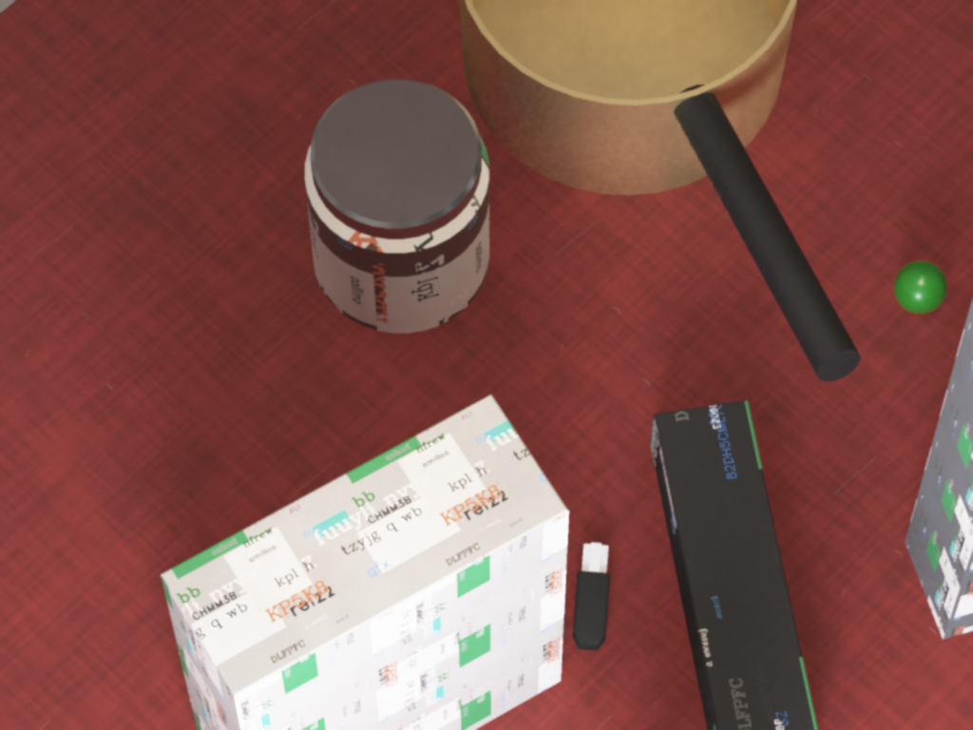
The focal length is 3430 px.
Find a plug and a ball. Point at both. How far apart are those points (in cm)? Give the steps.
Plug: at (592, 599), depth ≈ 162.3 cm
Ball: at (920, 286), depth ≈ 168.0 cm
Offset across the image ≈ 22.1 cm
Depth offset = 168.0 - 162.3 = 5.7 cm
Distance = √(offset across the image² + depth offset²) = √(22.1² + 5.7²) = 22.8 cm
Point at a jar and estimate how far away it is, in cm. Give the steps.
Pixel: (398, 205)
Edge pixels: (308, 205), (488, 205)
Size in pixels = 488 - 308 = 180 px
True size ≈ 8.6 cm
Distance from the camera = focal length · true size / size in pixels = 3430 · 8.6 / 180 = 163.9 cm
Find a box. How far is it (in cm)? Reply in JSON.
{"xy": [385, 593], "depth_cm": 141.7}
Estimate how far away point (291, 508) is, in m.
1.434
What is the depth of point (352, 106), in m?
1.625
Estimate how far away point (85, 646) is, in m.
1.626
